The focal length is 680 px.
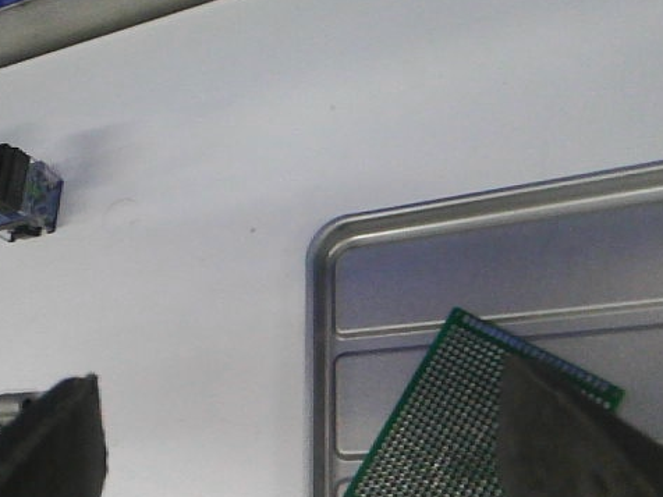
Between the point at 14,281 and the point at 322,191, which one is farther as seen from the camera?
the point at 14,281

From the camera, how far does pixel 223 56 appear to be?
0.360 metres

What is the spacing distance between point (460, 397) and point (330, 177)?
11.3cm

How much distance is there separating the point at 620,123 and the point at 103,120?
0.257 m

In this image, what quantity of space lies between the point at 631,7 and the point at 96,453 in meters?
0.275

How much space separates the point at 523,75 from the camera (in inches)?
11.55

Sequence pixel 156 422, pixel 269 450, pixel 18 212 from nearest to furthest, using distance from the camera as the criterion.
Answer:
pixel 269 450, pixel 156 422, pixel 18 212

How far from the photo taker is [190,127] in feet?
1.137

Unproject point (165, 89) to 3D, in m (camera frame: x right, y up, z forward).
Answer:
(-0.090, 0.086, 0.365)

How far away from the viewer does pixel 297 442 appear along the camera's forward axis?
258 mm

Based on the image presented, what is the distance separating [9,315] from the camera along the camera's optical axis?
1.089 feet

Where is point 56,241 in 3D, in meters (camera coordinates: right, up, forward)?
(-0.140, 0.004, 0.343)

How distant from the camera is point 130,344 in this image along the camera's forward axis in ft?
0.987

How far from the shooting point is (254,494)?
25.4cm

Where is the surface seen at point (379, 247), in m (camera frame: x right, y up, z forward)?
(0.019, 0.001, 0.278)

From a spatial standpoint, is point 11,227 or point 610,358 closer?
point 610,358

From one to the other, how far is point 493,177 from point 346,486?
131 mm

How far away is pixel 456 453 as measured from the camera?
0.234 meters

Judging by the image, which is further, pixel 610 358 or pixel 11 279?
pixel 11 279

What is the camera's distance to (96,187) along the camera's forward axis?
0.351 m

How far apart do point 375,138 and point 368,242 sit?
0.172ft

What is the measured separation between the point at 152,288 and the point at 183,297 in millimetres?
18

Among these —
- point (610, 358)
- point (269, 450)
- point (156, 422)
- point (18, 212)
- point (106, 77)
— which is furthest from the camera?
point (106, 77)
